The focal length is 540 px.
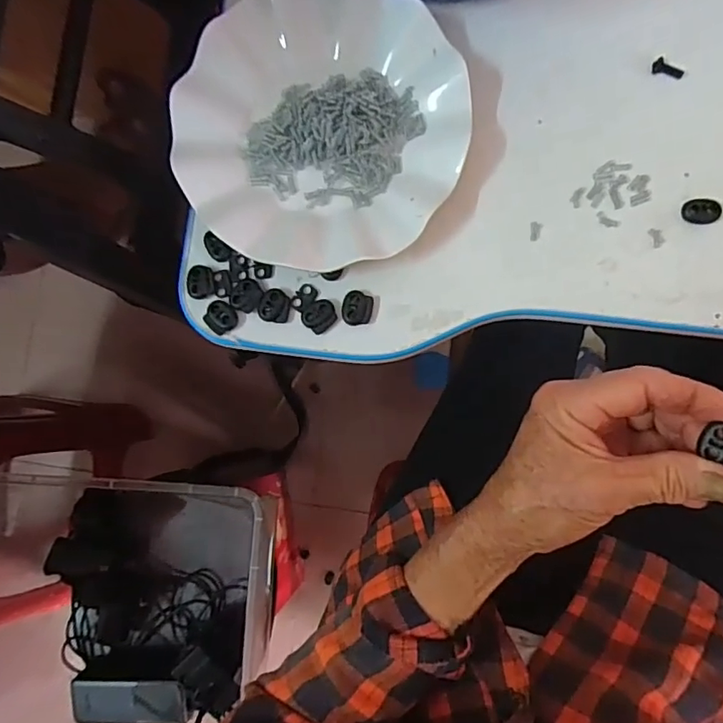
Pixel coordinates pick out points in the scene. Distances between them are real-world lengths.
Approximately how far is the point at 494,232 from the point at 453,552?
194 millimetres

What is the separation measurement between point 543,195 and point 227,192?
0.199 metres

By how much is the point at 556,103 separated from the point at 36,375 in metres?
1.192

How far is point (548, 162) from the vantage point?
33.9cm

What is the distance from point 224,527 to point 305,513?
30.4 cm

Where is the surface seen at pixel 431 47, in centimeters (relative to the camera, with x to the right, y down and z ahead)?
(4.4, -19.5, 34.3)

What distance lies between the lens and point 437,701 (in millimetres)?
350

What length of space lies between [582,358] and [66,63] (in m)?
0.485

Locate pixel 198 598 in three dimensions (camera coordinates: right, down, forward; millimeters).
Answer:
(-194, 284, 644)

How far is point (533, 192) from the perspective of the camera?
1.107 feet

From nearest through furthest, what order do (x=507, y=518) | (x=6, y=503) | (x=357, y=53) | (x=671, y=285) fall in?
(x=507, y=518)
(x=671, y=285)
(x=357, y=53)
(x=6, y=503)

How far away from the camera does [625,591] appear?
39.1 centimetres

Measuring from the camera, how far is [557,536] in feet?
0.847

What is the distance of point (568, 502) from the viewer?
25.2cm

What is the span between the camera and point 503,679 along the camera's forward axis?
1.108 feet

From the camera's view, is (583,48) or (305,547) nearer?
(583,48)

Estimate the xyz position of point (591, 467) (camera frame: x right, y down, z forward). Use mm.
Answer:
(109, 50, 251)

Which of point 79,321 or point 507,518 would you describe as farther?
point 79,321

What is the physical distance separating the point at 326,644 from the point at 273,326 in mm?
200

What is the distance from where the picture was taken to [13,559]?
100.6 centimetres

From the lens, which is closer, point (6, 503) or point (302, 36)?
point (302, 36)

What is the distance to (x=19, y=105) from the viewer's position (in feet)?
1.402

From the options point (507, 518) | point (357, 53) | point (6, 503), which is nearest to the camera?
point (507, 518)
